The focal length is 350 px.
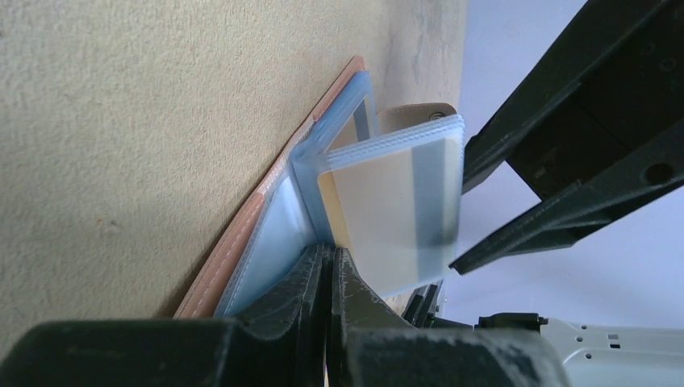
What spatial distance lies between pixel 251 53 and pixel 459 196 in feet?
0.31

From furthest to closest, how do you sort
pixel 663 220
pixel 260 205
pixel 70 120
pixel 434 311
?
pixel 663 220
pixel 434 311
pixel 260 205
pixel 70 120

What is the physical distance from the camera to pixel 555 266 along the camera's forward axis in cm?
64.6

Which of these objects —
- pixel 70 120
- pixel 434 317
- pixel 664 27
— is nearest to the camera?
pixel 70 120

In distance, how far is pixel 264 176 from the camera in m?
0.12

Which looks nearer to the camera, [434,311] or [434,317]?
[434,317]

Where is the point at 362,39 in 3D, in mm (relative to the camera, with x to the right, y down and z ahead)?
(8, -80, 179)

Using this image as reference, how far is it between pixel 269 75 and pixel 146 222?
6.0 cm

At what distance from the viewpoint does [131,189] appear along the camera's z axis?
73 mm

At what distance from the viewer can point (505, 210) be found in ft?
2.18

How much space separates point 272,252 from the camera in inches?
4.50

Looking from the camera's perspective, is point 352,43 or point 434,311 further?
point 434,311

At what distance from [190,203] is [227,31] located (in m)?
0.05

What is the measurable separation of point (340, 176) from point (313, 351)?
5.9 centimetres

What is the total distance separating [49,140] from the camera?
0.191ft

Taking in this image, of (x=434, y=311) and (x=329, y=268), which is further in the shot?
(x=434, y=311)

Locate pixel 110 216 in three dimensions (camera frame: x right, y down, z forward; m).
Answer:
(-0.047, 0.004, 0.070)

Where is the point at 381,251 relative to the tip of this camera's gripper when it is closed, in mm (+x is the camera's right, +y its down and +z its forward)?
(22, 0, 3)

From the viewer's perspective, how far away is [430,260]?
0.16m

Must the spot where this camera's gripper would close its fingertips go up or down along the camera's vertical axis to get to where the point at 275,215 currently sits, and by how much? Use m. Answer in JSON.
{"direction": "up", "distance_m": 0.018}

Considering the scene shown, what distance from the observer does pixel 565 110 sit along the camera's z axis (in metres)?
0.16

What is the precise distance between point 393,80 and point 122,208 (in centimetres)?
19.9

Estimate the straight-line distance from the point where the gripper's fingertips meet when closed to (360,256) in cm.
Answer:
1.4

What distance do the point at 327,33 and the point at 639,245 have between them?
0.69m

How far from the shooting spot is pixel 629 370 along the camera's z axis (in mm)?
337

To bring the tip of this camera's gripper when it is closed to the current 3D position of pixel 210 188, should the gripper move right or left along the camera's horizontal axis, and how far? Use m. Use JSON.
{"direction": "left", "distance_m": 0.029}

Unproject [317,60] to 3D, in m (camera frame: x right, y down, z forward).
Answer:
(-0.012, -0.054, 0.138)
